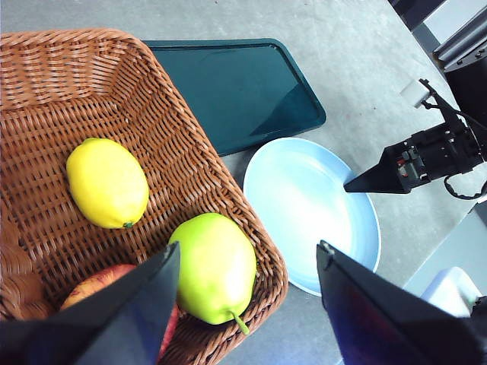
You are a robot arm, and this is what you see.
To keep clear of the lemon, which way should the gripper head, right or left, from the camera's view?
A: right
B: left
A
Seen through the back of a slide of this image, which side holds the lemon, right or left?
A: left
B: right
B
